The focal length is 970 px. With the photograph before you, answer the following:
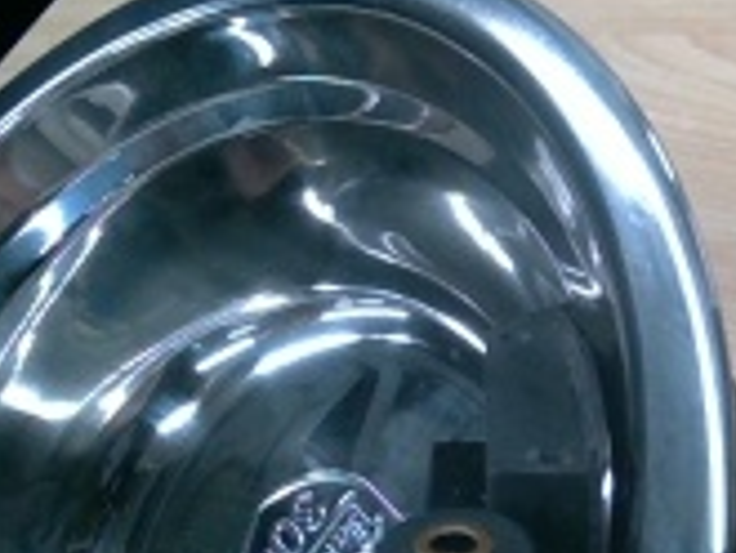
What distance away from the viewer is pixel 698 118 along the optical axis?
0.236 meters

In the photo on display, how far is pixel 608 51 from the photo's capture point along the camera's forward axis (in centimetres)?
27.2

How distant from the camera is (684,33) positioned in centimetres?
25.8

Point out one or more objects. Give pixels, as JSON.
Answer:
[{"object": "bowl", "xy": [229, 470]}]

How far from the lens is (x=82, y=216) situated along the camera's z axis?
0.556 feet

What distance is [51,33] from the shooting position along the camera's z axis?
0.544m

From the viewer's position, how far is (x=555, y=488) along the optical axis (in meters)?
0.073

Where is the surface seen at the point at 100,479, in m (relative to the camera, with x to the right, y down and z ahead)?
(-0.044, 0.034, 0.170)

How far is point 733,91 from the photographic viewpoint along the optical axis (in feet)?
0.770

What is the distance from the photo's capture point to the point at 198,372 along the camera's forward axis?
0.565 ft
